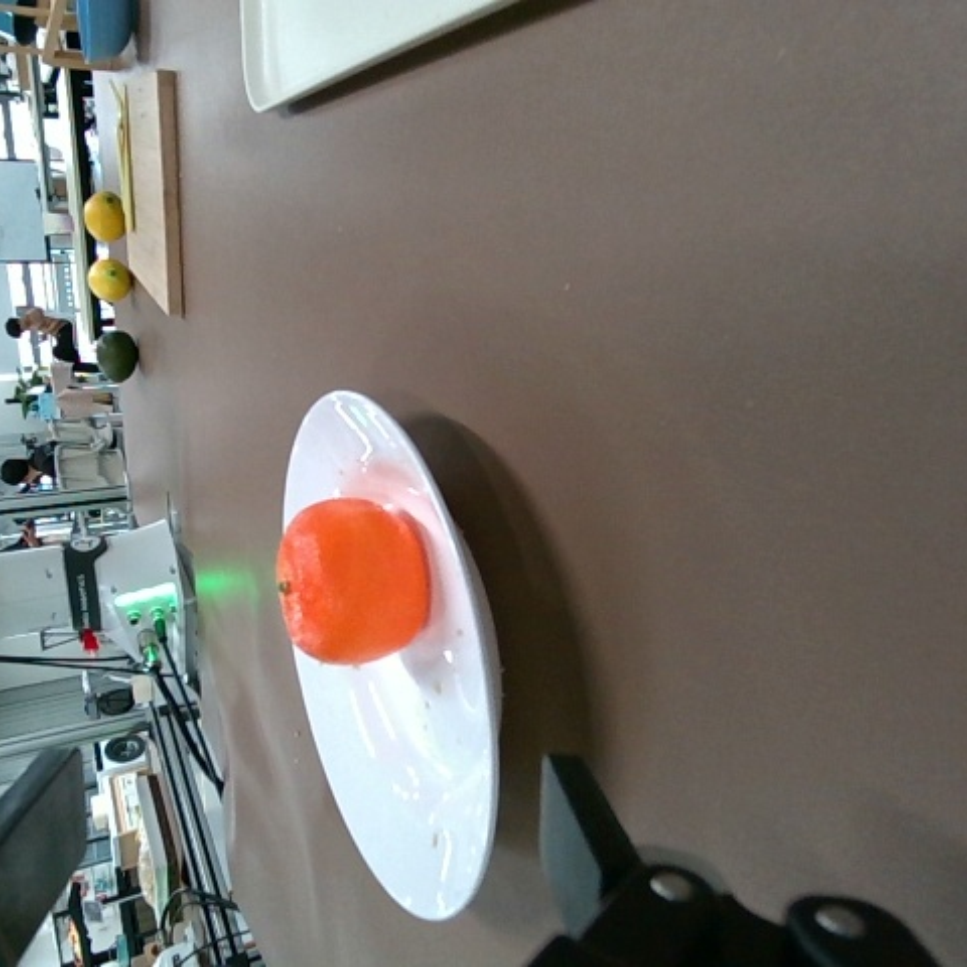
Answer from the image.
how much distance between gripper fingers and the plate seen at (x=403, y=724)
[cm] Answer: 22.7 centimeters.
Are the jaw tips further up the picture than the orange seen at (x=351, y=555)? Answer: No.
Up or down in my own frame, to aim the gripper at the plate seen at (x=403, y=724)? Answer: Down.
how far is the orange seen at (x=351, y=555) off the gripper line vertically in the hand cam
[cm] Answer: 1.3 centimeters up.
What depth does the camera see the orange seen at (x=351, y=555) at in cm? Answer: 32.3 centimeters.
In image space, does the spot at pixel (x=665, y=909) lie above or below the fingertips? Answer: Below.
